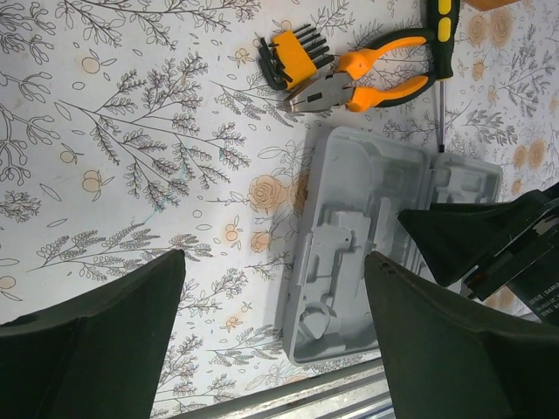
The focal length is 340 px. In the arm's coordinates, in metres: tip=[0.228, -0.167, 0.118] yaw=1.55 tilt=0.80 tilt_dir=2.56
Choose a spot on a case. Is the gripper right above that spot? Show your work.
Case: pixel (368, 176)
Where the gripper would land: (201, 210)
Gap right in the image ≈ 0.152 m
Gap up in the image ≈ 0.017 m
Image right, in the arm's axes = (cos(yaw), sin(yaw)) = (cos(1.55), sin(1.55)) = (0.021, 1.000)
Image up, in the arm's axes = (-sin(yaw), cos(yaw)) = (-1.000, 0.021)
Move = gap right * image right + gap up * image up = 0.152 * (0.021, 1.000) + 0.017 * (-1.000, 0.021) = (-0.014, 0.152) m
Target = tip + move = (0.228, -0.167) + (-0.014, 0.152) = (0.214, -0.015) m
Distance to move = sqrt((-0.014)^2 + 0.152^2) = 0.153 m
Lined up (within 0.02 m)? 0.153 >= 0.02, so no
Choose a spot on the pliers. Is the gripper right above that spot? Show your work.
Pliers: pixel (317, 95)
Where the gripper would land: (201, 210)
Gap right in the image ≈ 0.085 m
Gap up in the image ≈ 0.082 m
Image right, in the arm's axes = (cos(yaw), sin(yaw)) = (cos(1.55), sin(1.55)) = (0.021, 1.000)
Image up, in the arm's axes = (-sin(yaw), cos(yaw)) = (-1.000, 0.021)
Move = gap right * image right + gap up * image up = 0.085 * (0.021, 1.000) + 0.082 * (-1.000, 0.021) = (-0.080, 0.087) m
Target = tip + move = (0.228, -0.167) + (-0.080, 0.087) = (0.148, -0.080) m
Distance to move = sqrt((-0.080)^2 + 0.087^2) = 0.118 m
Lined up (within 0.02 m)? 0.118 >= 0.02, so no
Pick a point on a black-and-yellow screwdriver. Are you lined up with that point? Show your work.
Black-and-yellow screwdriver: pixel (439, 24)
Where the gripper would land: (201, 210)
Gap right in the image ≈ 0.210 m
Gap up in the image ≈ 0.149 m
Image right, in the arm's axes = (cos(yaw), sin(yaw)) = (cos(1.55), sin(1.55)) = (0.021, 1.000)
Image up, in the arm's axes = (-sin(yaw), cos(yaw)) = (-1.000, 0.021)
Move = gap right * image right + gap up * image up = 0.210 * (0.021, 1.000) + 0.149 * (-1.000, 0.021) = (-0.145, 0.213) m
Target = tip + move = (0.228, -0.167) + (-0.145, 0.213) = (0.083, 0.046) m
Distance to move = sqrt((-0.145)^2 + 0.213^2) = 0.258 m
Lined up (within 0.02 m)? 0.258 >= 0.02, so no
